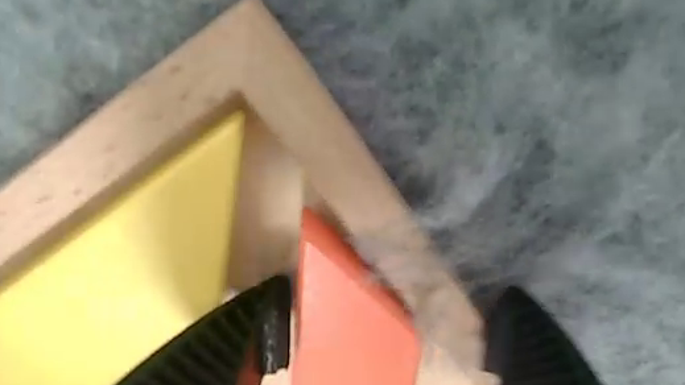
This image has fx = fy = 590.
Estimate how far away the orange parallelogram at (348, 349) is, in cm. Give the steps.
Actual span ≈ 2.5 cm
Edges: (295, 345), (420, 355)
Span in the image = √((420 − 295)² + (355 − 345)²) = 125 px
Distance from the camera = focal length × actual span ÷ span in the image = 590 × 2.5 ÷ 125 = 11.8 cm
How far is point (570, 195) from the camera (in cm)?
11.2
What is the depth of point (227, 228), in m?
0.106
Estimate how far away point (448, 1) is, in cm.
9.5
